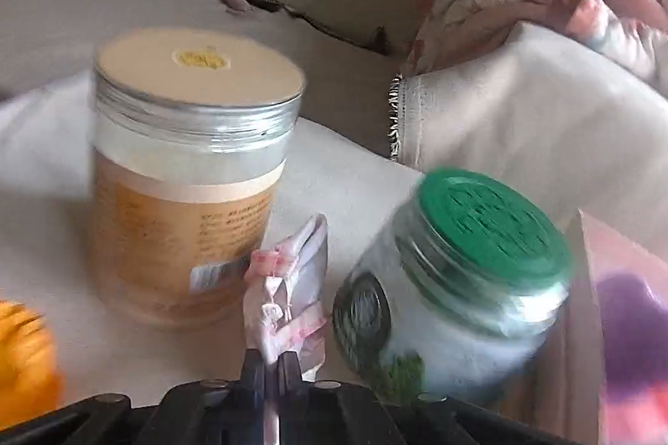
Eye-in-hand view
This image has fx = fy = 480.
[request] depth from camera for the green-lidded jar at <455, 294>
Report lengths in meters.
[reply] 0.148 meters
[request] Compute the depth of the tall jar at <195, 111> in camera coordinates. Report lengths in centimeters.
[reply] 13.7 centimeters
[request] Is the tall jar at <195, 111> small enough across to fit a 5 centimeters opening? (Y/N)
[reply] N
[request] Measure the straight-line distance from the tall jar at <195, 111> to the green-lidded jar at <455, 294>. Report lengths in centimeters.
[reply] 10.0 centimeters
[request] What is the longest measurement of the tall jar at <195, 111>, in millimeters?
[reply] 119 millimeters
